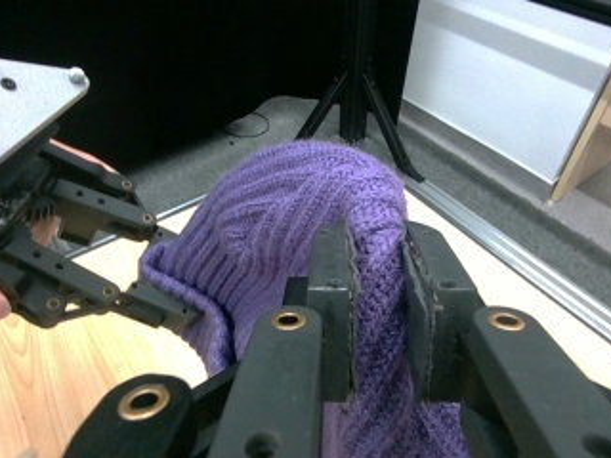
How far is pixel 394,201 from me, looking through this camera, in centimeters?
About 12.2 cm from the camera.
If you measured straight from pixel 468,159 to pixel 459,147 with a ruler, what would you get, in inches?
About 2.6 in apart.
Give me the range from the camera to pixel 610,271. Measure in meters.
Its depth is about 1.160 m.
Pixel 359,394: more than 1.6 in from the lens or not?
Yes
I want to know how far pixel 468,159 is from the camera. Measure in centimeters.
Roughly 156.6 cm from the viewpoint.
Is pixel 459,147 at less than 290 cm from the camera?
Yes
